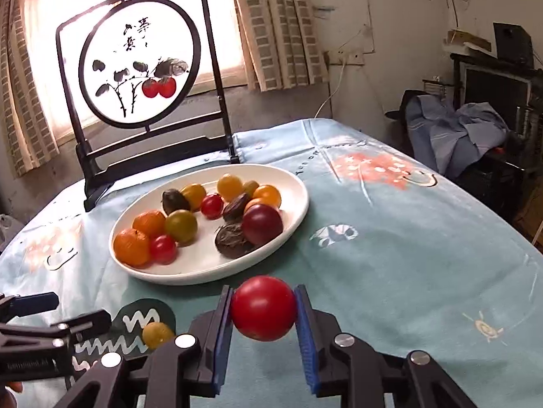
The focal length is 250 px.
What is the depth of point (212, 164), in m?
0.522
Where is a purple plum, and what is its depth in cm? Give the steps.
Position in the image: (263, 224)
Endpoints: (251, 206), (271, 240)
Size in the image = sqrt((271 - 251)^2 + (240 - 206)^2) = 39 px
True size: about 3.7 cm
Distance = focal length * true size / size in the image = 250 * 3.7 / 39 = 23.7 cm
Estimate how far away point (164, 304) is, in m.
0.224
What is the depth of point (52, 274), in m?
0.284
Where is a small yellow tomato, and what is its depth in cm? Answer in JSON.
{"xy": [158, 334], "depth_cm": 17.5}
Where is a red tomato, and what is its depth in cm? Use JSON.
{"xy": [264, 308], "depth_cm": 10.2}
